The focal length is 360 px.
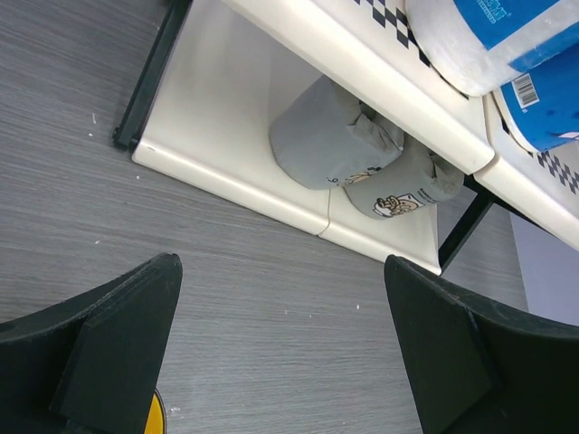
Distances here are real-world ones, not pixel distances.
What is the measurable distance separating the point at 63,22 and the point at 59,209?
0.187 m

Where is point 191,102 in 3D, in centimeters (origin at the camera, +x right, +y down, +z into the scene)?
(-10.2, -12.0, 36.4)

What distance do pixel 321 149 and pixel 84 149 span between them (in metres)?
0.222

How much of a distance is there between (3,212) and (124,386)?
0.819ft

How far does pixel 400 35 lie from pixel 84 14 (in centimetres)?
31.0

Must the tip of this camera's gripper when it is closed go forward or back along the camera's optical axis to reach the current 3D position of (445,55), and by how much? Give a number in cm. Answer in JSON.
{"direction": "forward", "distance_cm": 10.0}

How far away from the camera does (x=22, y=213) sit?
0.907ft

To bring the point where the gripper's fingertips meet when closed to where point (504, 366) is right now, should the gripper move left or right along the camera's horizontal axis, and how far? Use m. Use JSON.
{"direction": "right", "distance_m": 0.046}

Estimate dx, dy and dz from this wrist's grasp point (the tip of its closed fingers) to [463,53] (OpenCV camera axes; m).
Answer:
(0.123, -0.132, 0.093)

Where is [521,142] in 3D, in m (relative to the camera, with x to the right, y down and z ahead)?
(0.207, -0.069, 0.315)

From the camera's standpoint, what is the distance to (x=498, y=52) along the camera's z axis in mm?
234

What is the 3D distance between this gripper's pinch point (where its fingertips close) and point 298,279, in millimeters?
271

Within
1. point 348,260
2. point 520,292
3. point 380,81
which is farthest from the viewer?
point 520,292

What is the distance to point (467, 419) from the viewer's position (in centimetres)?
8.4

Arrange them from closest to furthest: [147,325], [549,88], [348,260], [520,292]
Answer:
1. [147,325]
2. [549,88]
3. [348,260]
4. [520,292]

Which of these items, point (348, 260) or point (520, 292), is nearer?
point (348, 260)

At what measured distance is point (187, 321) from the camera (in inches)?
12.92

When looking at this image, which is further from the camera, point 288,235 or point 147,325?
point 288,235

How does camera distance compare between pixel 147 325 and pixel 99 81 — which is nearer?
pixel 147 325

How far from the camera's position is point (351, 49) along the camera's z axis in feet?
0.658

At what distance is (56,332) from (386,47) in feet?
0.767

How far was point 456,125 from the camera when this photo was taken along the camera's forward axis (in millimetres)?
249

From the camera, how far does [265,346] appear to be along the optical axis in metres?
0.367

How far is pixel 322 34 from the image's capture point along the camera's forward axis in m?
0.192

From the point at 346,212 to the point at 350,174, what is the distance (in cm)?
7.9

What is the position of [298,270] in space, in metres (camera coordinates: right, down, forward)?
(0.010, 0.061, 0.419)

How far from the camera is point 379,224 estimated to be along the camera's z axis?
487 millimetres
